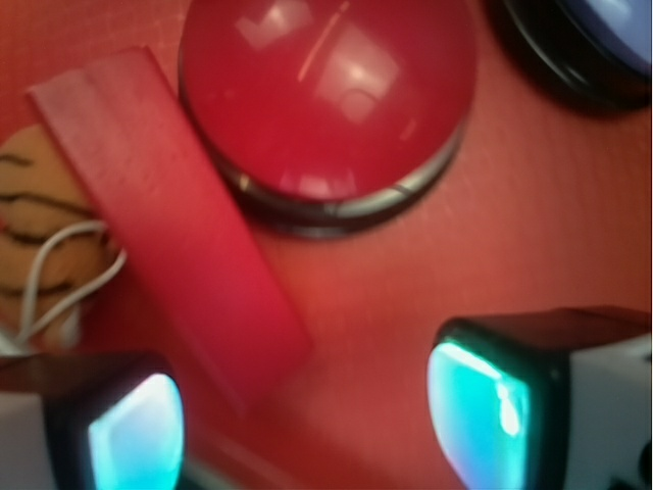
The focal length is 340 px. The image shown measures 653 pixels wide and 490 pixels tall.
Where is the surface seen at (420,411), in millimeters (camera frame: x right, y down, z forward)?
(37, 55, 111)

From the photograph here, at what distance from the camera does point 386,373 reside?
11.1 centimetres

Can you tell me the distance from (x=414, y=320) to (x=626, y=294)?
0.267 feet

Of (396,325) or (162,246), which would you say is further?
(396,325)

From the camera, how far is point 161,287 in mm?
81

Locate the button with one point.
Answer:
[328, 92]

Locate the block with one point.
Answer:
(168, 213)

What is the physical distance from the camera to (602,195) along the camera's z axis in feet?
0.363

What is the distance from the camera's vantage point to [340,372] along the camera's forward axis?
11.0cm

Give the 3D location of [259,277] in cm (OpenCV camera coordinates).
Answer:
(-1.3, 0.7, 8.9)

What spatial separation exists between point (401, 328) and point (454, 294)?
2.1 cm

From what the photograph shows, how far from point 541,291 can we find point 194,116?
12.1 cm

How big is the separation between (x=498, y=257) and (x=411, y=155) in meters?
0.053

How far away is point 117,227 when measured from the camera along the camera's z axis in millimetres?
76

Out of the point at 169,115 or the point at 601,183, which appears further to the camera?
the point at 601,183

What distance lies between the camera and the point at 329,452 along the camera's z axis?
0.362 feet

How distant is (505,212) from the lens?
110 mm

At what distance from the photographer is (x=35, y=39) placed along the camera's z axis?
0.350ft
